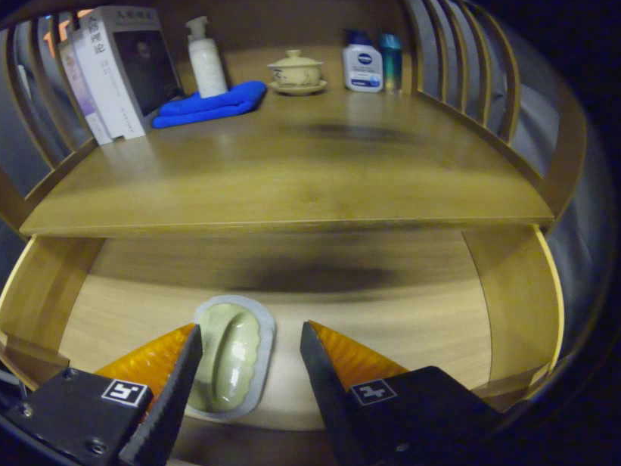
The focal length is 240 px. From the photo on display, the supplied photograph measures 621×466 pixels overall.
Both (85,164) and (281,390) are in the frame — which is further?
(85,164)

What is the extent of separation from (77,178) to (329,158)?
0.275 meters

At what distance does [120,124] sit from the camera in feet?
0.700

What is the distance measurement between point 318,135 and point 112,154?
24.1 centimetres

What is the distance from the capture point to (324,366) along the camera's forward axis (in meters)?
0.097

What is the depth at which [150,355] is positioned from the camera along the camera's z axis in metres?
0.084

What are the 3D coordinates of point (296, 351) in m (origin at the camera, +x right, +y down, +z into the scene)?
(-0.006, 0.111, 0.178)

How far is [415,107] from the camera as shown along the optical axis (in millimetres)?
288

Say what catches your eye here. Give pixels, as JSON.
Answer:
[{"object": "open drawer", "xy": [510, 311]}]

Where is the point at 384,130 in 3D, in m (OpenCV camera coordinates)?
(0.078, -0.112, 0.211)

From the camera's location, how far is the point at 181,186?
0.479 feet

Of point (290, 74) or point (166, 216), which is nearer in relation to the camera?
point (166, 216)

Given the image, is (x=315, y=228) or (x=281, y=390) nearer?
(x=315, y=228)

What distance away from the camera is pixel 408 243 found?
0.856 ft

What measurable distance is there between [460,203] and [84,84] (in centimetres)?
42.8

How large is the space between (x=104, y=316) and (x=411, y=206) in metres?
0.309

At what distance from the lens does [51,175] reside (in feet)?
0.521

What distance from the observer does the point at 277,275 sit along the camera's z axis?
232 mm
